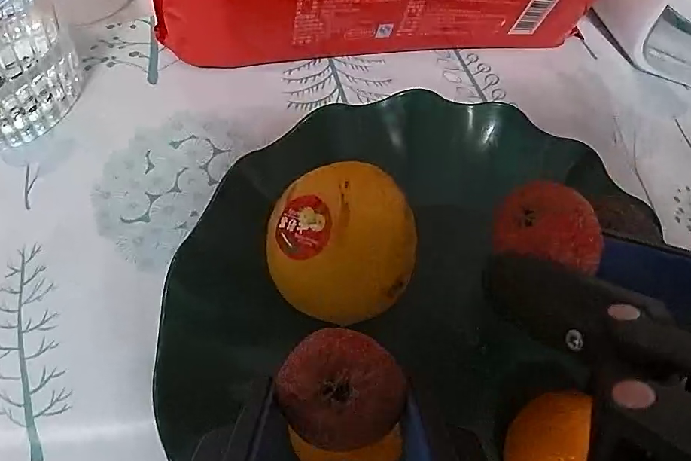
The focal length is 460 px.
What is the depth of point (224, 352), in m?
0.155
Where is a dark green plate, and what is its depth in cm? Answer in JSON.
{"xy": [229, 329], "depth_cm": 15.8}
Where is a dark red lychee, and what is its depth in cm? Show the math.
Location: (342, 390)
Edge pixels: (296, 346), (385, 435)
Size in the image = sqrt((385 - 296)**2 + (435 - 346)**2) = 126 px
Actual size ~ 3.1 cm
Depth = focal length * actual size / size in the image = 460 * 3.1 / 126 = 11.3 cm
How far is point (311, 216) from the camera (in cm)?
14.0
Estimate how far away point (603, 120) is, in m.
0.257
